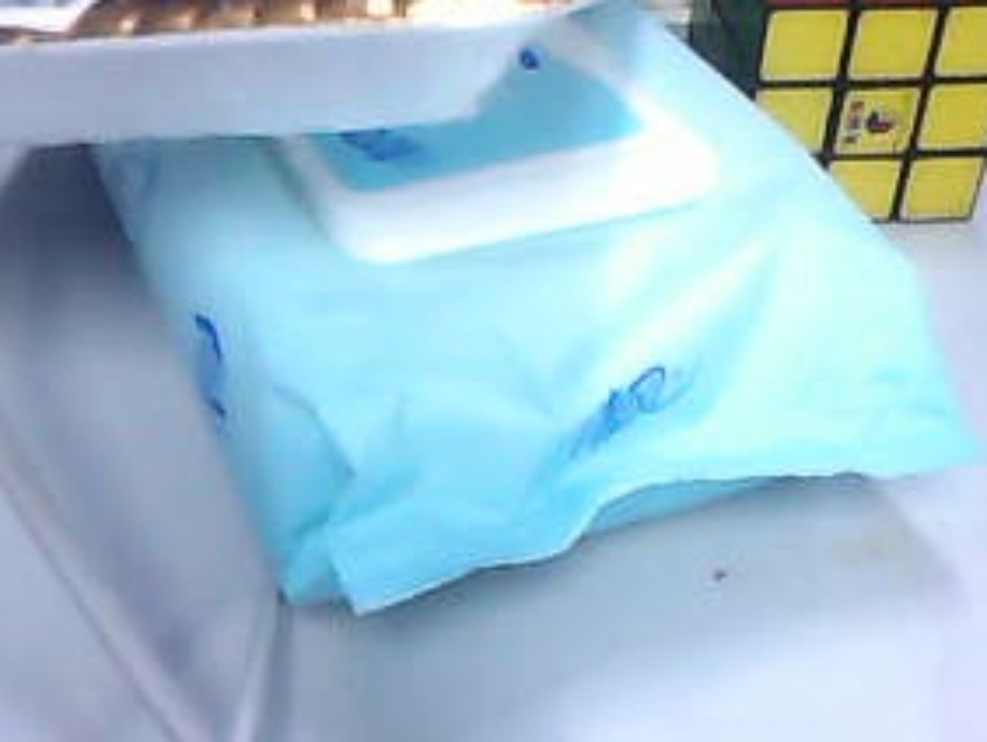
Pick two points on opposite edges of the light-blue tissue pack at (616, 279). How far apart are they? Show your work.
Physical size ≈ 11.5 cm
Opposite edges: (206, 398), (855, 211)
Size in pixels = √((855 − 206)² + (398 − 211)²) = 675 px
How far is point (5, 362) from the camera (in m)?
0.31
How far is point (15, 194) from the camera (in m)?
0.35
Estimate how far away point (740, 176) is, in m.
0.28
